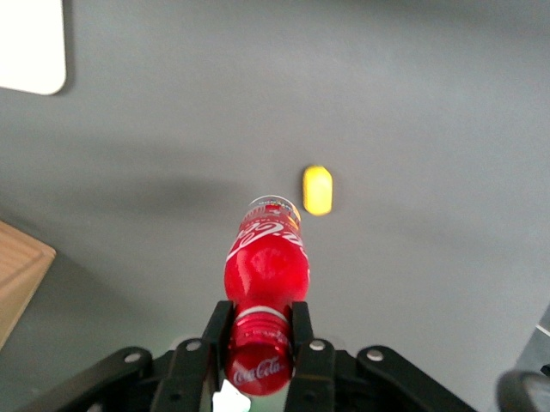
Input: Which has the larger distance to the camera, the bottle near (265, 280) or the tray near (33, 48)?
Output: The tray.
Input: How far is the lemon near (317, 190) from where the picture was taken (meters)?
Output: 0.521 meters.
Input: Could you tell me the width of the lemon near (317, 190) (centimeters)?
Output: 4.8 centimeters.
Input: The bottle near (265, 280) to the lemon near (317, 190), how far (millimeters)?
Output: 377 millimeters.
